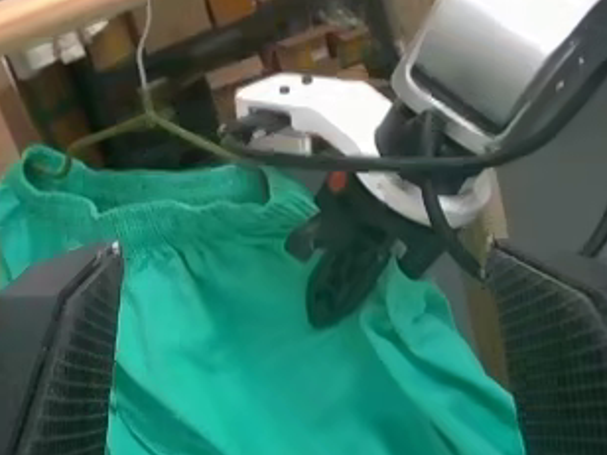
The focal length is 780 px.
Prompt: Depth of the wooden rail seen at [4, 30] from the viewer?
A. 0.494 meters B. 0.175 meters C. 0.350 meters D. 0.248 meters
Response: C. 0.350 meters

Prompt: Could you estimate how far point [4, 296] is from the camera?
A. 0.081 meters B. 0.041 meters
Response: A. 0.081 meters

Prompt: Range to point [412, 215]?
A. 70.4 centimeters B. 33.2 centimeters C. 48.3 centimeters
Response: B. 33.2 centimeters

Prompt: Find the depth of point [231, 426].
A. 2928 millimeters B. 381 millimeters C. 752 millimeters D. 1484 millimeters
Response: B. 381 millimeters

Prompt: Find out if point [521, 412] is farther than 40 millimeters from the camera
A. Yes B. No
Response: A. Yes

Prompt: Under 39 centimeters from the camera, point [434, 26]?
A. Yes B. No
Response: A. Yes

